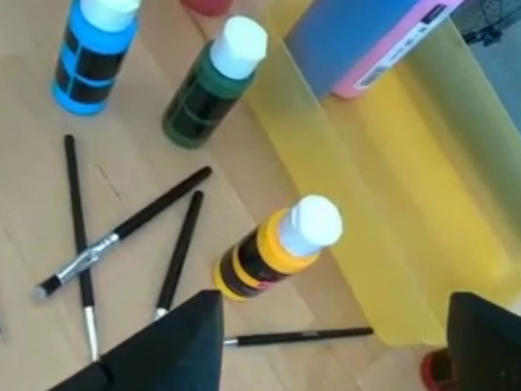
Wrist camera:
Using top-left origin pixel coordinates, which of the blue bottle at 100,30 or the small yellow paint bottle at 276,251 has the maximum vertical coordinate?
the small yellow paint bottle
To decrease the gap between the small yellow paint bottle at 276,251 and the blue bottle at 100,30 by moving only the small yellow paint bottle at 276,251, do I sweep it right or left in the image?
left
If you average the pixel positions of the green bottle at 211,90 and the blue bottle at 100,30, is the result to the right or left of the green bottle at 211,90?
left
